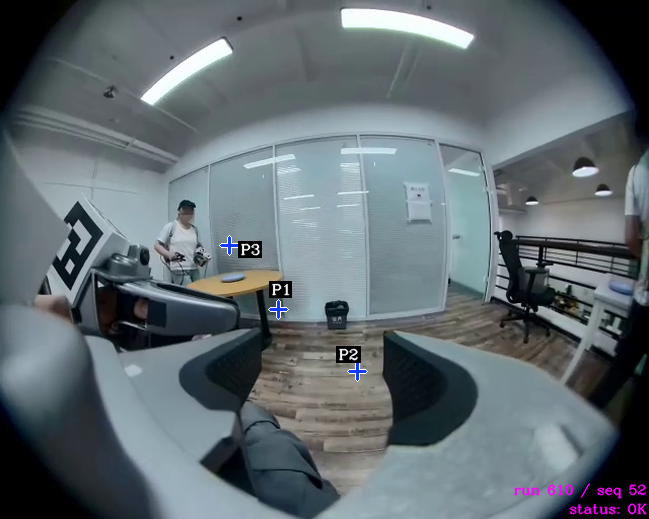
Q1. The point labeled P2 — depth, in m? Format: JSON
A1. {"answer_m": 1.06}

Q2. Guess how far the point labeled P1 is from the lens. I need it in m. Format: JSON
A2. {"answer_m": 1.98}

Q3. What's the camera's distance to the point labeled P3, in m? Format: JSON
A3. {"answer_m": 1.94}

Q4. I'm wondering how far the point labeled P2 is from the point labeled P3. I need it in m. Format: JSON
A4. {"answer_m": 2.10}

